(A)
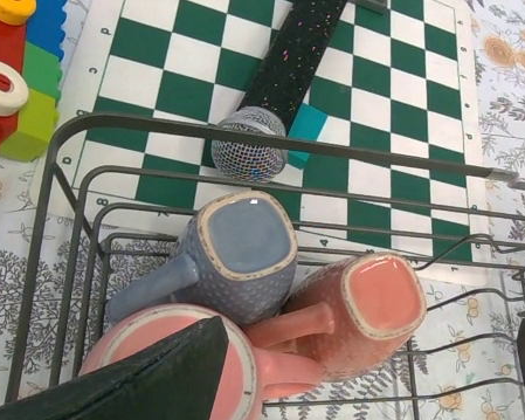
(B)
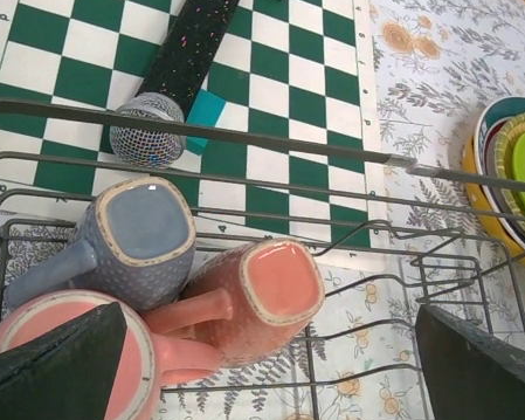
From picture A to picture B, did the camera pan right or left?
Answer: right
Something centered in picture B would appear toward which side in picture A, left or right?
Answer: right
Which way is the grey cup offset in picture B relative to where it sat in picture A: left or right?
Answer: left
